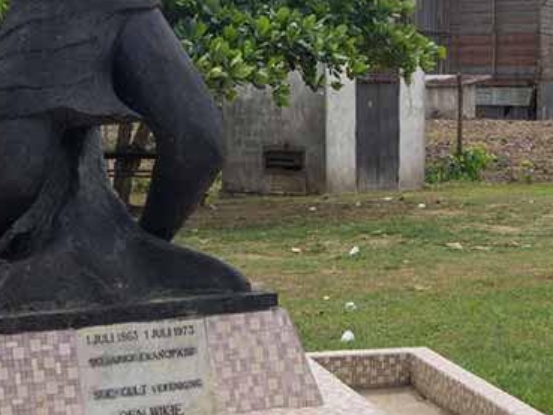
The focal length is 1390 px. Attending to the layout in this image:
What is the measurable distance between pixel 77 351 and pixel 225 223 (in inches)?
382

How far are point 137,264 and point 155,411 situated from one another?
2.07ft

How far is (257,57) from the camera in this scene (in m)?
12.6

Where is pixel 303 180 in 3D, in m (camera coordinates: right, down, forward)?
(0.34, -0.34, 17.80)

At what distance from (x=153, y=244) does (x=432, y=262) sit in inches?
239

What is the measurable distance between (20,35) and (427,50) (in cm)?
982

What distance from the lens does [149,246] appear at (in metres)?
5.15

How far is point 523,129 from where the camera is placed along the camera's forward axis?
25.2 metres

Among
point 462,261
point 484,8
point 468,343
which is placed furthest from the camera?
point 484,8

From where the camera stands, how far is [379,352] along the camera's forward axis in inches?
260

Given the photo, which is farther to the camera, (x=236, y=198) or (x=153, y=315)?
(x=236, y=198)

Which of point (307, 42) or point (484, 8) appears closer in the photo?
point (307, 42)

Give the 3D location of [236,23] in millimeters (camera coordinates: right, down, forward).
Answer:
(-371, -1696, 12874)

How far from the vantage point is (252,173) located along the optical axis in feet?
59.9

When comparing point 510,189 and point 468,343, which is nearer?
point 468,343

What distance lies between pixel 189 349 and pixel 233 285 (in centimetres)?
35

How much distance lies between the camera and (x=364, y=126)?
18145 millimetres

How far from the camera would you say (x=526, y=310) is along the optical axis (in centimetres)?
862

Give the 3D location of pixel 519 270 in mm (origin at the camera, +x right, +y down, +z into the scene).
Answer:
(1843, 487, 10504)

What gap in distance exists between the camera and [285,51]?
1297 cm

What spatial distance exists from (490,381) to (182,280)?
2.24m

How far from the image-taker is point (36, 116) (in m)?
5.02

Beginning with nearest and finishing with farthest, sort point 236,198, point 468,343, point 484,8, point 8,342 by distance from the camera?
point 8,342 → point 468,343 → point 236,198 → point 484,8
